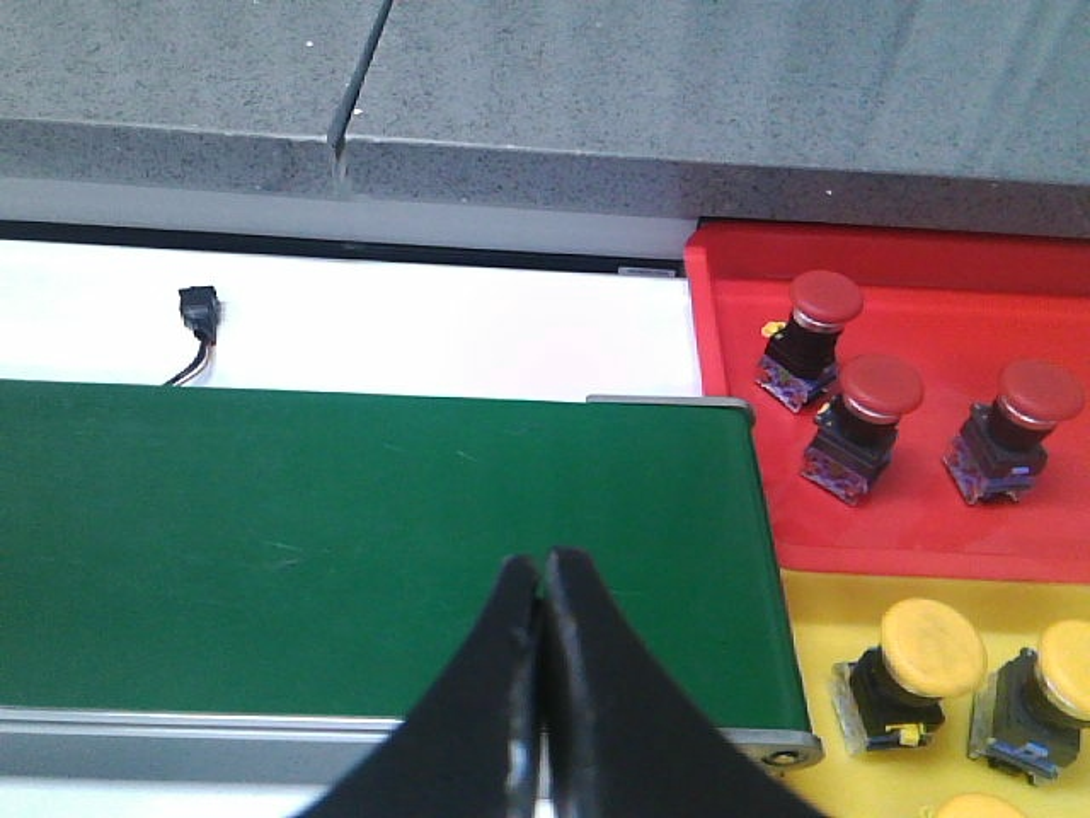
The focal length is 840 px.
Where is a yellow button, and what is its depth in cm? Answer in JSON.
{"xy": [932, 648], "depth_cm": 30.6}
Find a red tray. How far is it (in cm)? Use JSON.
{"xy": [963, 305], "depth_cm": 54.4}
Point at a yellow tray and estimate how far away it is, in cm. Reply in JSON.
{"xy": [838, 609], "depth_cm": 38.9}
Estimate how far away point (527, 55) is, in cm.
55.8
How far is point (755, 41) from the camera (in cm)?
58.6
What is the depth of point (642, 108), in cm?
51.8
